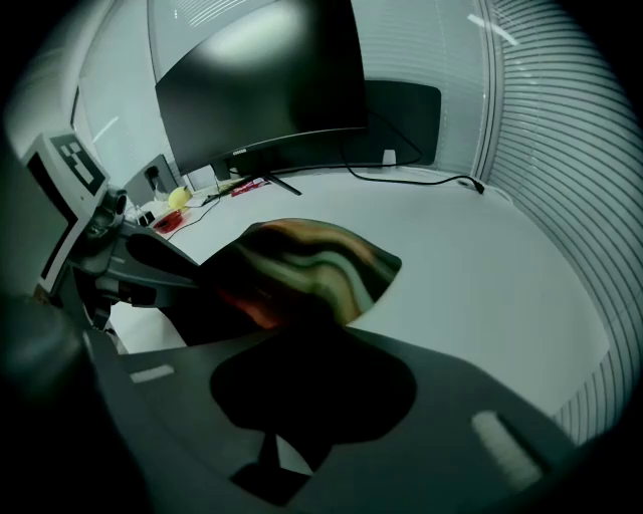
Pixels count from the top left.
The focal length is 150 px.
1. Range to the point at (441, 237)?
16.9 centimetres
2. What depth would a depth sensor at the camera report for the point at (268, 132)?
26.1 centimetres
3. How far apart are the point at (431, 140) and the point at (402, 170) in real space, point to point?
11.9 centimetres
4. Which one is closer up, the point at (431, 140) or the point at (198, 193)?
the point at (431, 140)
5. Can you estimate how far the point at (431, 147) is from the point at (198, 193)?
81.1 centimetres
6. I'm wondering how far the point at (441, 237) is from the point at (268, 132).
37.1 centimetres
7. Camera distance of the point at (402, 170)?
37.6 centimetres
